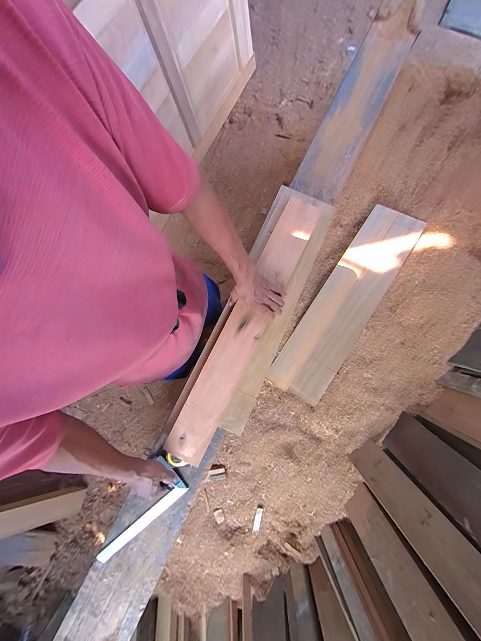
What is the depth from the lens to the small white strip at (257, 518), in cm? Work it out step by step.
Opposite edges: (260, 507), (255, 532)
Real size across the view ≈ 9.5 cm
Apparent size = sqrt((260 - 255)^2 + (532 - 507)^2) = 25 px
Focal length ≈ 230 px
Depth = focal length * real size / apparent size = 230 * 9.5 / 25 = 87.4 cm
